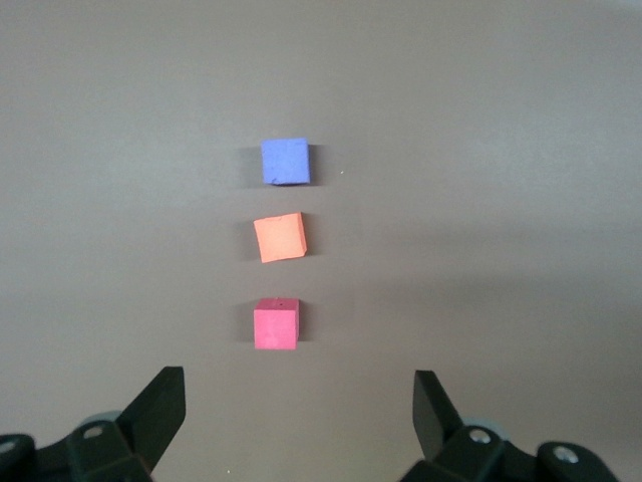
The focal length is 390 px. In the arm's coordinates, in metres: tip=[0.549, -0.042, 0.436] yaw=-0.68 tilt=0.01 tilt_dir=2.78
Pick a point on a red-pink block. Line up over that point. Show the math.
Red-pink block: at (275, 313)
Spot straight below the gripper: (320, 259)
Gap right in the picture ≈ -0.066 m
Gap up in the picture ≈ -0.070 m
Picture right, in the arm's axes = (cos(yaw), sin(yaw)) = (cos(-0.68), sin(-0.68)) = (0.778, -0.629)
Picture up, in the arm's axes = (-sin(yaw), cos(yaw)) = (0.629, 0.778)
Move = gap right × picture right + gap up × picture up = -0.066 × (0.778, -0.629) + (-0.070) × (0.629, 0.778) = (-0.095, -0.013) m
Goal = tip + move = (0.549, -0.042) + (-0.095, -0.013) = (0.454, -0.055) m
Distance to move = √((-0.095)² + (-0.013)²) = 0.096 m
Already lined up (within 0.02 m)? 0.096 ≥ 0.02, so no
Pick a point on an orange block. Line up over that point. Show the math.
Orange block: at (279, 235)
Spot straight below the gripper: (320, 259)
Gap right in the picture ≈ -0.056 m
Gap up in the picture ≈ 0.042 m
Picture right, in the arm's axes = (cos(yaw), sin(yaw)) = (cos(-0.68), sin(-0.68)) = (0.778, -0.629)
Picture up, in the arm's axes = (-sin(yaw), cos(yaw)) = (0.629, 0.778)
Move = gap right × picture right + gap up × picture up = -0.056 × (0.778, -0.629) + 0.042 × (0.629, 0.778) = (-0.017, 0.068) m
Goal = tip + move = (0.549, -0.042) + (-0.017, 0.068) = (0.532, 0.026) m
Distance to move = √((-0.017)² + 0.068²) = 0.070 m
Already lined up (within 0.02 m)? 0.070 ≥ 0.02, so no
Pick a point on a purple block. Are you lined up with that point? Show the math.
Purple block: at (286, 160)
Spot straight below the gripper: (320, 259)
Gap right in the picture ≈ -0.042 m
Gap up in the picture ≈ 0.145 m
Picture right, in the arm's axes = (cos(yaw), sin(yaw)) = (cos(-0.68), sin(-0.68)) = (0.778, -0.629)
Picture up, in the arm's axes = (-sin(yaw), cos(yaw)) = (0.629, 0.778)
Move = gap right × picture right + gap up × picture up = -0.042 × (0.778, -0.629) + 0.145 × (0.629, 0.778) = (0.059, 0.139) m
Goal = tip + move = (0.549, -0.042) + (0.059, 0.139) = (0.608, 0.097) m
Distance to move = √(0.059² + 0.139²) = 0.151 m
Lined up (within 0.02 m)? 0.151 ≥ 0.02, so no
